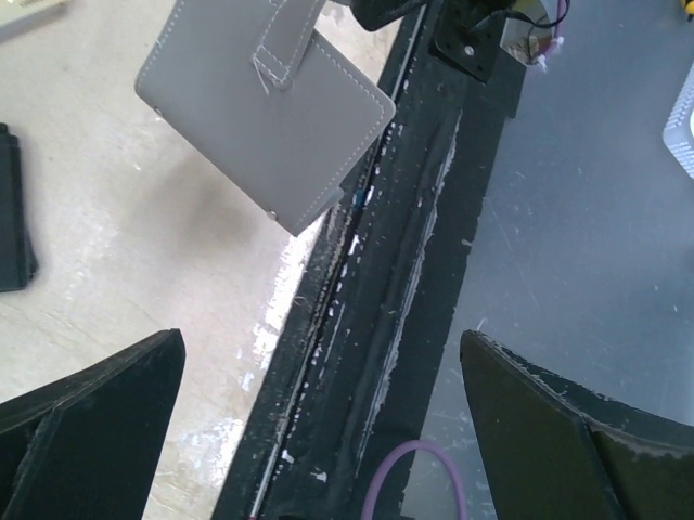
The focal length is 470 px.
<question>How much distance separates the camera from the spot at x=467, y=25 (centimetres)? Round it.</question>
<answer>45 cm</answer>
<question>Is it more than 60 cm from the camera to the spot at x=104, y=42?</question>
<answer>no</answer>
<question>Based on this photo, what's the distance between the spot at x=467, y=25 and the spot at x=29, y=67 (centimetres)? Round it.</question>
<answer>37 cm</answer>
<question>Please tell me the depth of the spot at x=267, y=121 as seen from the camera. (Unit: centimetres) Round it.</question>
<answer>20 cm</answer>
